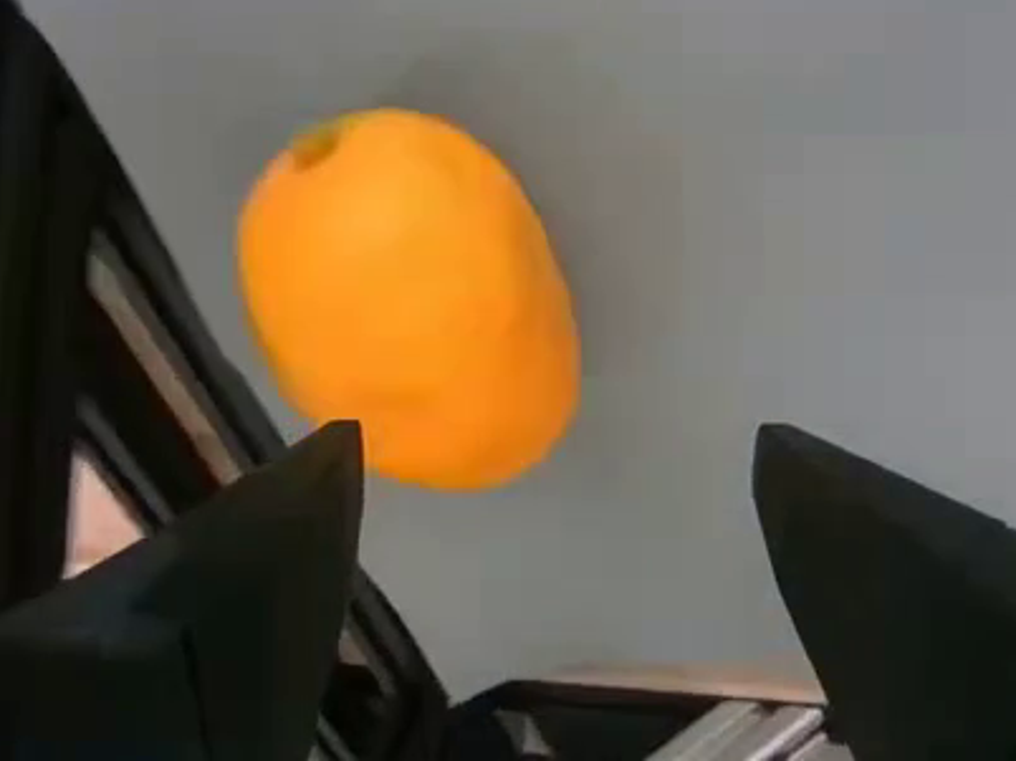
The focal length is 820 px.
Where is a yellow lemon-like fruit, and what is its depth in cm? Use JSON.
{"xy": [398, 269], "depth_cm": 12.8}
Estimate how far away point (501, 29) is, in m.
0.145
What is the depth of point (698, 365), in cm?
17.8
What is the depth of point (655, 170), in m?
0.153
